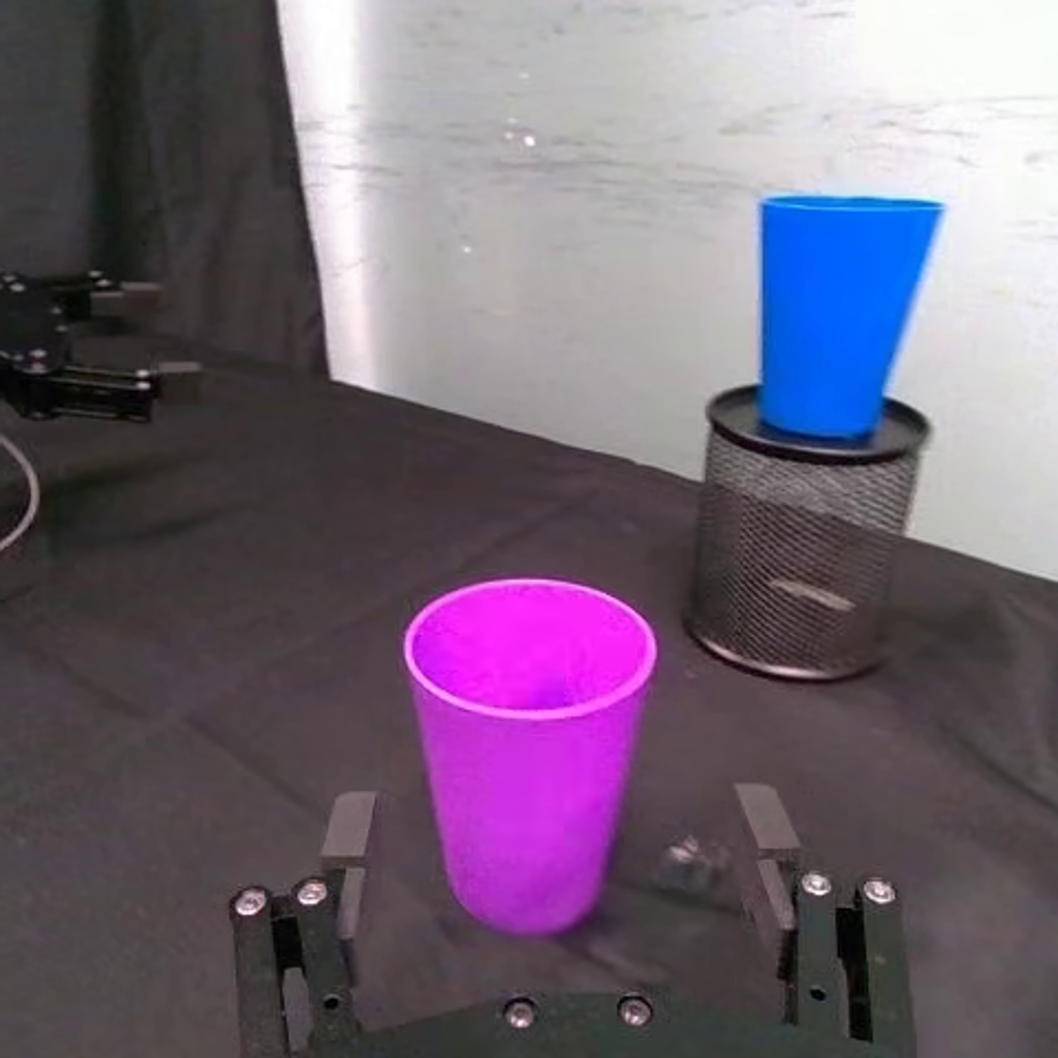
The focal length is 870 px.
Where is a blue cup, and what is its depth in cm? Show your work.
Pixel: (843, 258)
Opposite edges: (762, 316), (907, 318)
Size in the image = √((907 − 762)² + (318 − 316)²) = 145 px
Physical size ≈ 5.0 cm
Distance = focal length × physical size / size in the image = 870 × 5.0 / 145 = 30.0 cm
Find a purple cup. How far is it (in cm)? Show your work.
Pixel: (530, 671)
Opposite edges: (469, 909), (546, 580)
Size in the image = √((546 − 469)² + (909 − 580)²) = 338 px
Physical size ≈ 9.2 cm
Distance = focal length × physical size / size in the image = 870 × 9.2 / 338 = 23.7 cm
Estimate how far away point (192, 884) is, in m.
0.250
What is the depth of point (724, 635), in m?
0.360
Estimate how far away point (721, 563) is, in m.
0.352
